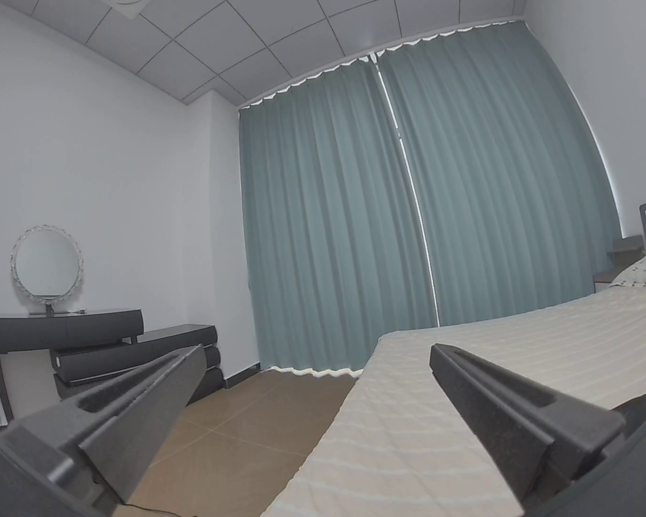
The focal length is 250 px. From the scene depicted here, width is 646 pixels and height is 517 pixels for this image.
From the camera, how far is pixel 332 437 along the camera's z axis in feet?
1.864

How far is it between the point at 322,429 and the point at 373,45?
10.242 feet

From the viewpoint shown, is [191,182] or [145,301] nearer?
[145,301]

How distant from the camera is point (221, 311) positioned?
2.001m

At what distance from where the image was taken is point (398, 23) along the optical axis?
61.93 inches

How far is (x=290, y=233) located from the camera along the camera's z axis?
7.285 ft

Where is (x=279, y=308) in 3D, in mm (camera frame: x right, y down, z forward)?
(-402, 470, 2250)

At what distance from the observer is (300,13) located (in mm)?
1404

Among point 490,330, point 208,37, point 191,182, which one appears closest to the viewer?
point 490,330

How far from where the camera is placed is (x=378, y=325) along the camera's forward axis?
1.929 metres

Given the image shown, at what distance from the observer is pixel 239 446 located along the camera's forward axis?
3.563 ft

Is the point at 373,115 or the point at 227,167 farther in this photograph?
the point at 227,167

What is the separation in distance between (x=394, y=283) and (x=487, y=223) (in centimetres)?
84.4

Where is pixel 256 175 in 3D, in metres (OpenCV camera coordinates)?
(-0.689, -0.850, 2.387)

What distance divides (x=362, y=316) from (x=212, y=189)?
67.95 inches

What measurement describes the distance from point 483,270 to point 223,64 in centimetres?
289.4

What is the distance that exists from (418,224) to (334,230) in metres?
0.693

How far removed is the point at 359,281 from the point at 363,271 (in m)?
0.096

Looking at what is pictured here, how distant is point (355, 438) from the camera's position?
55.5 cm

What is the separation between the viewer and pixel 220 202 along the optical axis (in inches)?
84.37

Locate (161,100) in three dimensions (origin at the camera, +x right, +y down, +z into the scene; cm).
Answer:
(-166.9, -158.8, 191.1)

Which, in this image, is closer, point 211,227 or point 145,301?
point 145,301

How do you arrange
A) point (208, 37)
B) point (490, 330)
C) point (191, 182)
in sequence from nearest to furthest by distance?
point (490, 330) → point (208, 37) → point (191, 182)
